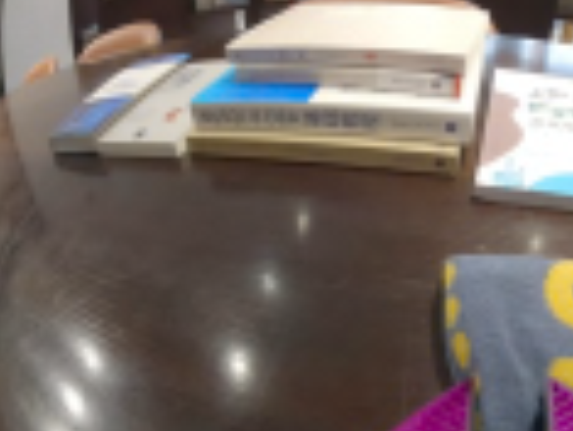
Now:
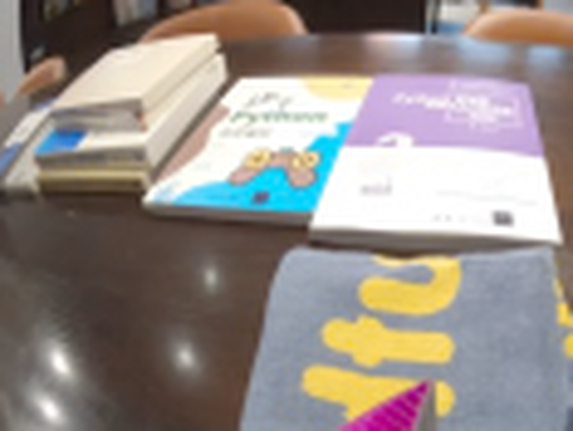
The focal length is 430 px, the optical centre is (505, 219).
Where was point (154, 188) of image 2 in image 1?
[481, 170]
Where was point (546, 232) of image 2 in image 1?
out of view
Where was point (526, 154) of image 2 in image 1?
out of view
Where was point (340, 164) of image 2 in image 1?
out of view
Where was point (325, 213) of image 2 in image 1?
out of view
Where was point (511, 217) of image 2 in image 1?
out of view
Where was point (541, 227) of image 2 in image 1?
out of view
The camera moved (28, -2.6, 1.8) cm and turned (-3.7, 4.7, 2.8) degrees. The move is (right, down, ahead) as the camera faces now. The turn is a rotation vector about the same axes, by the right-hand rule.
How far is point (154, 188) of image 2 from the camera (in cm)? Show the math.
Match in image 1: (481, 170)
Lens distortion: too large to triangulate
Estimated depth ≈ 29.4 cm
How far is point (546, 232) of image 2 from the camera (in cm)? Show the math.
Match in image 1: out of view, so can't triangulate
Estimated depth ≈ 31.8 cm
